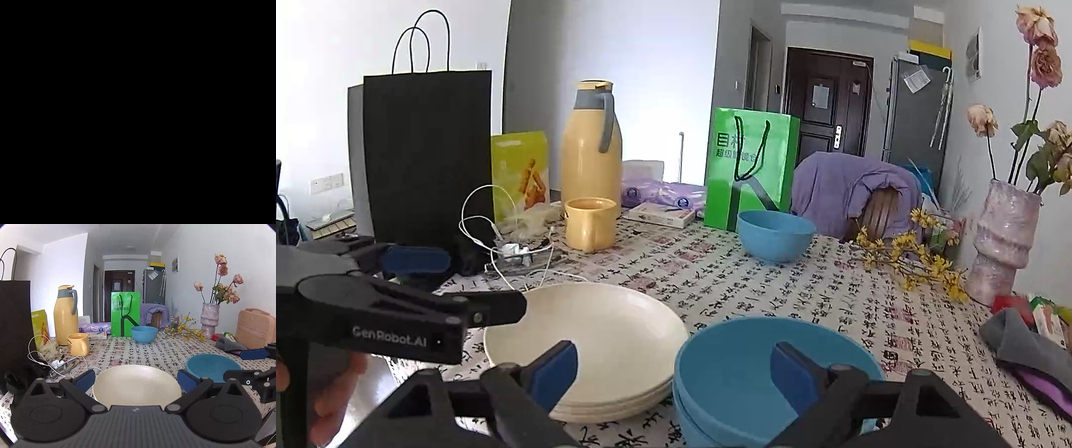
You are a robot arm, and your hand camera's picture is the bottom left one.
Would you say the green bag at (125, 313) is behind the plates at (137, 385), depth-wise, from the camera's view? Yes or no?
Yes
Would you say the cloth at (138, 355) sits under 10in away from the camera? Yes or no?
No
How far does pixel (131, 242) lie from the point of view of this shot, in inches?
115.3in, roughly.
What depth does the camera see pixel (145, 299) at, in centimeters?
323.4cm.
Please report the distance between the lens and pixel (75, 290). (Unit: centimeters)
Somewhere near 54.6cm.
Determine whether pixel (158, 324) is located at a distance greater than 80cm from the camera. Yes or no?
Yes
